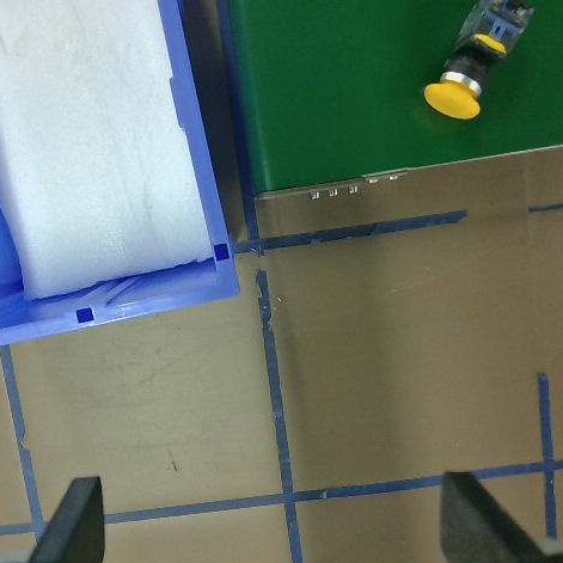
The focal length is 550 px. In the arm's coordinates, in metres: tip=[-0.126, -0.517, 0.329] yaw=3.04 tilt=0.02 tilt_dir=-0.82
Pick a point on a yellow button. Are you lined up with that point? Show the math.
Yellow button: at (451, 98)
Going straight down, the gripper lands at: (247, 315)
Gap right in the picture ≈ 0.139 m
Gap up in the picture ≈ 0.162 m
Picture right, in the arm's axes = (cos(yaw), sin(yaw)) = (cos(3.04), sin(3.04)) = (-0.995, 0.101)
Picture up, in the arm's axes = (-sin(yaw), cos(yaw)) = (-0.101, -0.995)
Move = gap right × picture right + gap up × picture up = 0.139 × (-0.995, 0.101) + 0.162 × (-0.101, -0.995) = (-0.155, -0.147) m
Target = tip + move = (-0.126, -0.517) + (-0.155, -0.147) = (-0.281, -0.664) m
Length of the move = √((-0.155)² + (-0.147)²) = 0.214 m
Lined up (within 0.02 m)? 0.214 ≥ 0.02, so no
